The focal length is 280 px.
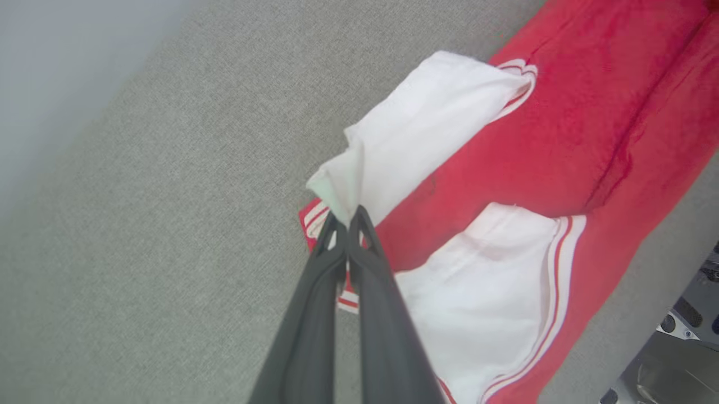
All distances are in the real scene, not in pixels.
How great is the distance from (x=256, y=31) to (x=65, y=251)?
0.891 feet

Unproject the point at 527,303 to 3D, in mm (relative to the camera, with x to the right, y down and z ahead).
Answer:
(119, 79, 191)

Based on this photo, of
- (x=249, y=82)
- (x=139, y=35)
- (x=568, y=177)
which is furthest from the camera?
(x=139, y=35)

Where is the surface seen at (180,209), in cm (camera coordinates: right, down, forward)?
(-15.3, 1.5, 23.0)

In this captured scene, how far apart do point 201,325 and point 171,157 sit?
146 mm

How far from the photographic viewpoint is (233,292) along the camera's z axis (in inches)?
8.43

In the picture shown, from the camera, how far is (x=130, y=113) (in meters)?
0.259

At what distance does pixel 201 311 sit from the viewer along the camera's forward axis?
0.214 m

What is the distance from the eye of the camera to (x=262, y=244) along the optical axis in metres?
0.218

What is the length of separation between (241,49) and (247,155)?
106 mm

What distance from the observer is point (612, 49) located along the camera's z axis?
22.3cm

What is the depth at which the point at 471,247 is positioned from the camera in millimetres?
190

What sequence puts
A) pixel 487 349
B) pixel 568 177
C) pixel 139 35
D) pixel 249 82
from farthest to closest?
pixel 139 35 > pixel 249 82 > pixel 568 177 > pixel 487 349

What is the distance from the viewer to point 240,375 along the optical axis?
205 mm

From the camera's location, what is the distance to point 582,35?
22.6 centimetres

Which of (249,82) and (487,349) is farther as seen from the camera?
(249,82)

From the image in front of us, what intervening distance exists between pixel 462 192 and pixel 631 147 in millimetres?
135

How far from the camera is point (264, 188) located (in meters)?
0.225

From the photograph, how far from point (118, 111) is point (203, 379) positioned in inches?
10.29

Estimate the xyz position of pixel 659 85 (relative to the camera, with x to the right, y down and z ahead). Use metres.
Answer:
(0.244, -0.087, 0.210)

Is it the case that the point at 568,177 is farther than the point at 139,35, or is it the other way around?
the point at 139,35

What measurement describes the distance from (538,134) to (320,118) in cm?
17.7

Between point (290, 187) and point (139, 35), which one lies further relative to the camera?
point (139, 35)
